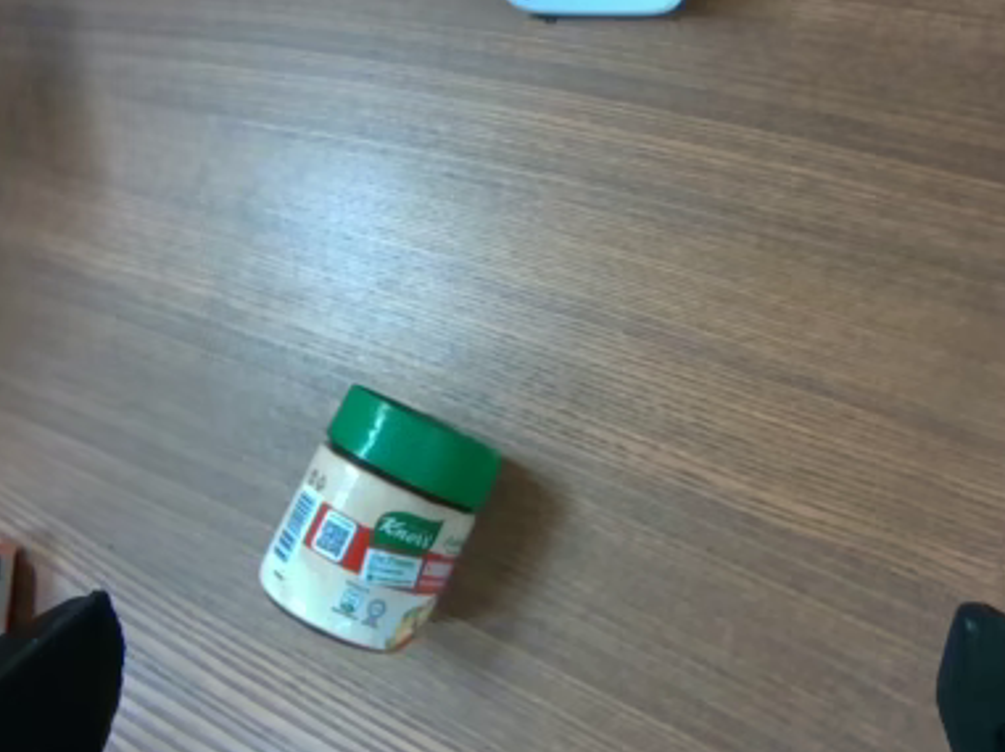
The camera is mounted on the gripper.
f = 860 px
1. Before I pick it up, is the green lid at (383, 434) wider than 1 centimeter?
Yes.
